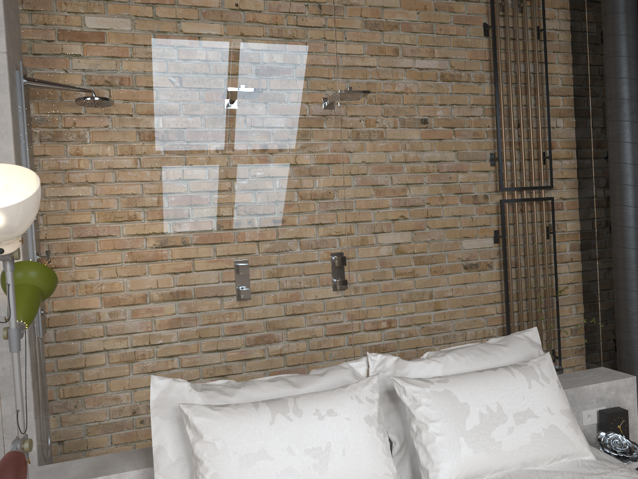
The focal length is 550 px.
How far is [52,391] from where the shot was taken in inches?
82.5

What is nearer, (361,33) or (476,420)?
(476,420)

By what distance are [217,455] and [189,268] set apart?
0.79 meters

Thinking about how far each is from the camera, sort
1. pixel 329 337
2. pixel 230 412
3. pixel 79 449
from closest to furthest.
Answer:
pixel 230 412, pixel 79 449, pixel 329 337

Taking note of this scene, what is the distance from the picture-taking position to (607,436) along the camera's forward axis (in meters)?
2.42

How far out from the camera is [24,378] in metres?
2.07

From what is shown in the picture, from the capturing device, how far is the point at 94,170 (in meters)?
2.14

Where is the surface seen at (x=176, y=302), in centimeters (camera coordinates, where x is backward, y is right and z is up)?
(-224, -58, -26)

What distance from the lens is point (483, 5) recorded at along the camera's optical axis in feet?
8.81

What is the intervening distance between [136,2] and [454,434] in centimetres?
203

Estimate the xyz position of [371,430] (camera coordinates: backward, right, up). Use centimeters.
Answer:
(-189, 18, -65)

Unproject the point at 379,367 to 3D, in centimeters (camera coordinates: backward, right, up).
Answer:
(-228, 25, -53)

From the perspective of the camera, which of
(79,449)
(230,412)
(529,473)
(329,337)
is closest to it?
(230,412)

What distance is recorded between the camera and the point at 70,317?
2115mm

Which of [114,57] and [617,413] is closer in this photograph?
[114,57]

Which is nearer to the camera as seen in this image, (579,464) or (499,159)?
(579,464)

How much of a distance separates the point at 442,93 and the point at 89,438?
2129mm

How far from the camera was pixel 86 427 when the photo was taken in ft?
7.01

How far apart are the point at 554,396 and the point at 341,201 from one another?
3.83ft

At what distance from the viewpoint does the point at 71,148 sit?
2111 mm

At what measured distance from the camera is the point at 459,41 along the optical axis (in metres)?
2.64

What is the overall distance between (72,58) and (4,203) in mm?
711

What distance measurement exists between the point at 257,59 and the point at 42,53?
2.70ft
